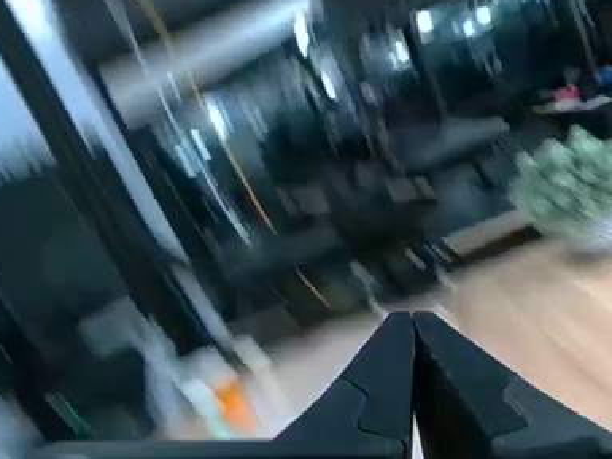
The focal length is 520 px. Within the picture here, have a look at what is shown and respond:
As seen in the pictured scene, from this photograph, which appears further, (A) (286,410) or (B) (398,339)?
(A) (286,410)

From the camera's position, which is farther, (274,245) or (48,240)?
(48,240)

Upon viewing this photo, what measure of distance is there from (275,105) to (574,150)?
125.60 inches

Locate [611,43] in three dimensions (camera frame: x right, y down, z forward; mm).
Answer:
(1229, -753, 1949)

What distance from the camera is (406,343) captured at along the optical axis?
8.5 centimetres

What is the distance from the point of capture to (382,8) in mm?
3430

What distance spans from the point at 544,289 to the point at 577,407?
0.717 feet

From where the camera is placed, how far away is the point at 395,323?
0.314 feet

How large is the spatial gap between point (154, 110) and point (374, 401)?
3848 mm

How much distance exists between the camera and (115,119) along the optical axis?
12.204ft

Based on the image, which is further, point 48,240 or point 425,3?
point 425,3

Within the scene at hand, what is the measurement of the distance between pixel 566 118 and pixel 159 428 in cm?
228.5

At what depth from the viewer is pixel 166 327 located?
2.595 feet

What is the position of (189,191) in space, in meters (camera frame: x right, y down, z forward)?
(-0.808, -0.270, 3.799)

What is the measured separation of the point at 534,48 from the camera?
3.417 meters

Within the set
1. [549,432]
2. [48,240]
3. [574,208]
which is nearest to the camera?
[549,432]

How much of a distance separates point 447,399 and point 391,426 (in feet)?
0.051

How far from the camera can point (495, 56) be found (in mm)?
3449

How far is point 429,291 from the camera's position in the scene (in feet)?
2.374

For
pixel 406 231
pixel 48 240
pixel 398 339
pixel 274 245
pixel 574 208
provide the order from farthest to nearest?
1. pixel 48 240
2. pixel 274 245
3. pixel 406 231
4. pixel 574 208
5. pixel 398 339

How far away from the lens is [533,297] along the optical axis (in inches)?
22.01

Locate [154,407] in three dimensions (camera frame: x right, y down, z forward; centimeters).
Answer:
(-20.6, 24.6, 73.4)

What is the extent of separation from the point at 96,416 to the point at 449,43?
330.0 cm
